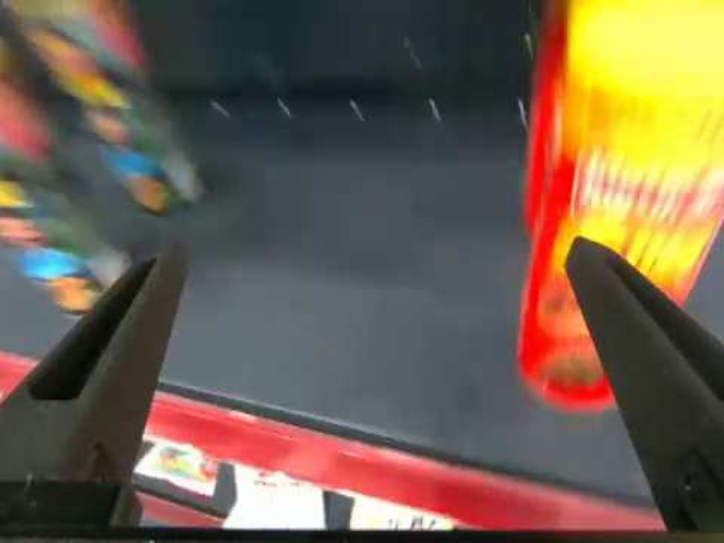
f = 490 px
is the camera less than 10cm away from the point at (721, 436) Yes.
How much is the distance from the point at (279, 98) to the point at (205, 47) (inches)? 3.7in.
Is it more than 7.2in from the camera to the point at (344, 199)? Yes.
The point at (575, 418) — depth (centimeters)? 28.6cm.
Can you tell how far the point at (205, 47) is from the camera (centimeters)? 51.6cm.
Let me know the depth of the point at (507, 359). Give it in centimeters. 31.5cm.
